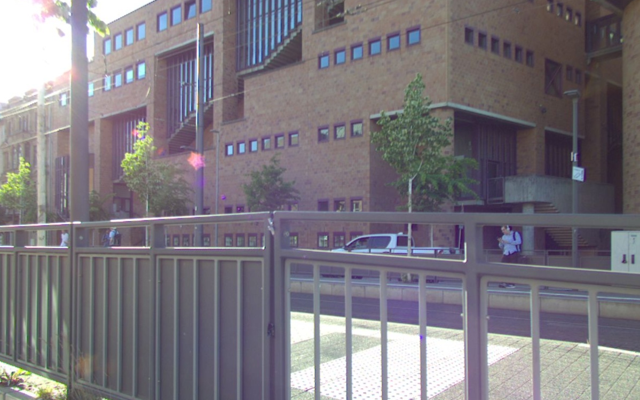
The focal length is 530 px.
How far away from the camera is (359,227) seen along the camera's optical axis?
3104 cm

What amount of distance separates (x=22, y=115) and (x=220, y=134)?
33.1 meters

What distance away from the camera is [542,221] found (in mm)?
33094

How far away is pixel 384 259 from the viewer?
1616 centimetres

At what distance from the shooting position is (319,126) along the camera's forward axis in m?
33.2

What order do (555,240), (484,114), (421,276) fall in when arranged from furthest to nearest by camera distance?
1. (555,240)
2. (484,114)
3. (421,276)

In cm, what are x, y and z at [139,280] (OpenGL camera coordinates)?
(-651, -281, -1859)

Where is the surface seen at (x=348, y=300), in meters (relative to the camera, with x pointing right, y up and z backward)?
(0.69, -2.39, -13.00)

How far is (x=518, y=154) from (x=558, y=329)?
2776 centimetres

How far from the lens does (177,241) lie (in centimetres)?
214

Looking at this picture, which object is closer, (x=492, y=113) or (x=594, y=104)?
(x=492, y=113)

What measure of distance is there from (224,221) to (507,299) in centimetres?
2886

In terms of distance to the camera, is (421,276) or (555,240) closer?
(421,276)

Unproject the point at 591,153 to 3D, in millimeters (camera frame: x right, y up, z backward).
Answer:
(19061, 3110, -39715)

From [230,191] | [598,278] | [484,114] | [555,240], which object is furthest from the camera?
[230,191]

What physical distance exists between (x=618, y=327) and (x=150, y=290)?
11.8m

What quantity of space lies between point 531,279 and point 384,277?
13.4 feet

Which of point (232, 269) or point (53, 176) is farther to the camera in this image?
point (53, 176)

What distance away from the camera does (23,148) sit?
184 ft

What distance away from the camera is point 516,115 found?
32.6 metres

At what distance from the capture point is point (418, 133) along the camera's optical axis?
579 inches

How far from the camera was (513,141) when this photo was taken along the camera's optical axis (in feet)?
114

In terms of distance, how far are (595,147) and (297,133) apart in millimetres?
21446
